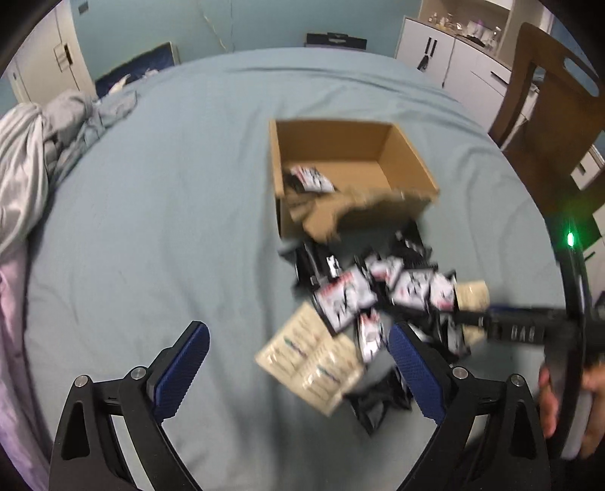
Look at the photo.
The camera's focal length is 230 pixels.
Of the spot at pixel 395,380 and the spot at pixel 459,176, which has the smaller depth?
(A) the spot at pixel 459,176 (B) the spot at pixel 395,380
B
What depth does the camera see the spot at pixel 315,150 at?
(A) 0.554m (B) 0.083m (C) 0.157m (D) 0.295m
D
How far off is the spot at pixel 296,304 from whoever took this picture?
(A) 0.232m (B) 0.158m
A
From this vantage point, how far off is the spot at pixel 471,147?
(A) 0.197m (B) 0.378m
B
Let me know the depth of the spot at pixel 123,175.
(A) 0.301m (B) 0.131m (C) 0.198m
A
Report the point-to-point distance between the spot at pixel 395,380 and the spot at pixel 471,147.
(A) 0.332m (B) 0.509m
B
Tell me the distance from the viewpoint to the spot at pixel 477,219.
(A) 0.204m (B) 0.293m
B
